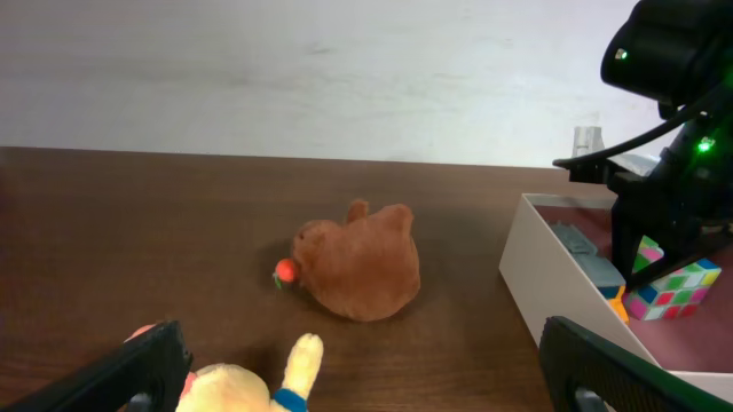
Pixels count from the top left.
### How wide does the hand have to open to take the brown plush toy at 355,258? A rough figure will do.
Close to 0.11 m.

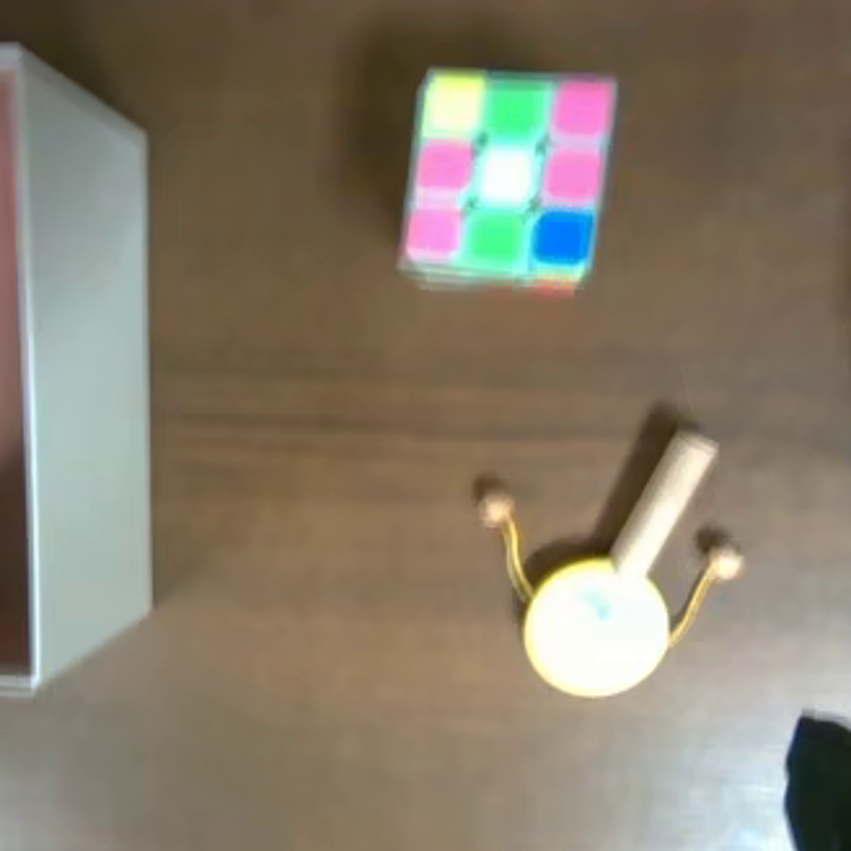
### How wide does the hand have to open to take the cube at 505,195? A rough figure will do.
Close to 0.06 m.

